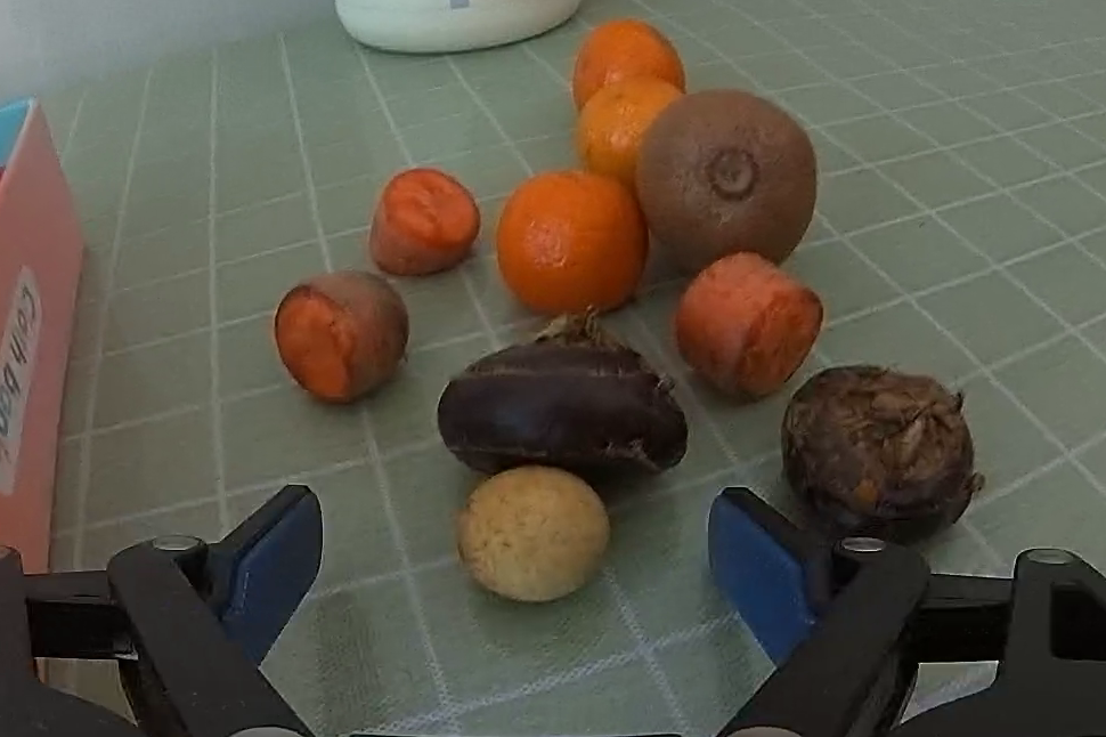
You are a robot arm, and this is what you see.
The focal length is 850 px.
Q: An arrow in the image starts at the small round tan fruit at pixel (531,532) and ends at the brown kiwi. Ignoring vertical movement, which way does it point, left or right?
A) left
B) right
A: B)
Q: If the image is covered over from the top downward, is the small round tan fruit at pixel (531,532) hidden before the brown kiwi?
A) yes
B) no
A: B)
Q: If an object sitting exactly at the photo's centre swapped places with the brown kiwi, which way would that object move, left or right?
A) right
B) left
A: A)
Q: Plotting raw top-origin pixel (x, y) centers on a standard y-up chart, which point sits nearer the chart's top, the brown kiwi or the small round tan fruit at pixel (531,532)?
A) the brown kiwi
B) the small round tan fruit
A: B)
